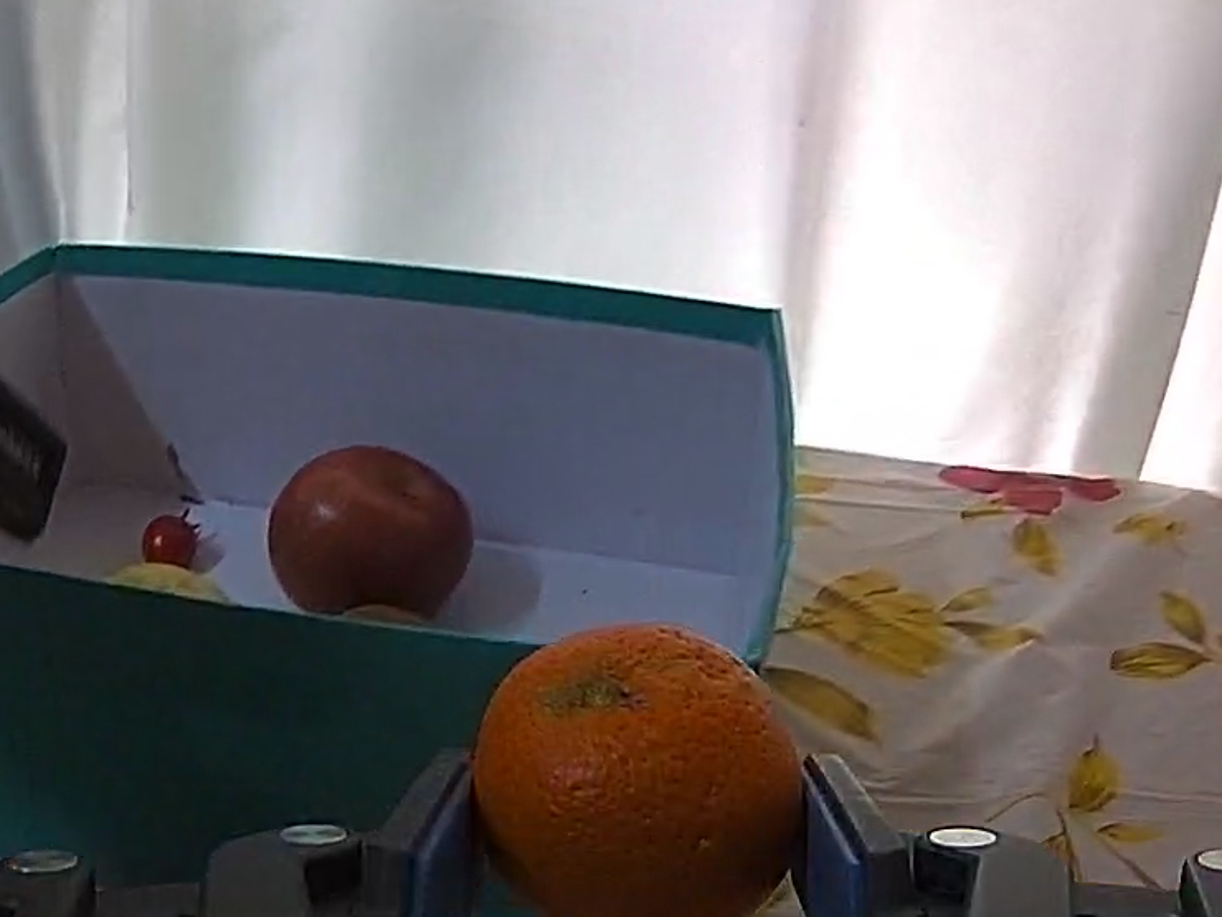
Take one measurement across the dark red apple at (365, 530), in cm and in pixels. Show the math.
Actual size ≈ 6.9 cm
Endpoints: (268, 527), (472, 534)
Size in pixels = √((472 − 268)² + (534 − 527)²) = 204 px
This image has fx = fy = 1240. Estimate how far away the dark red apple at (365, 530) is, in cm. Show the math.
Distance = focal length × actual size ÷ size in pixels = 1240 × 6.9 ÷ 204 = 41.9 cm
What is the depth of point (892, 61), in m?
0.477
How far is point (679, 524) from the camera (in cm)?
46.1
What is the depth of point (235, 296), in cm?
44.0
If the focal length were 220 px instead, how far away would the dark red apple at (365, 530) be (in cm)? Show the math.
Distance = focal length × actual size ÷ size in pixels = 220 × 6.9 ÷ 204 = 7.4 cm
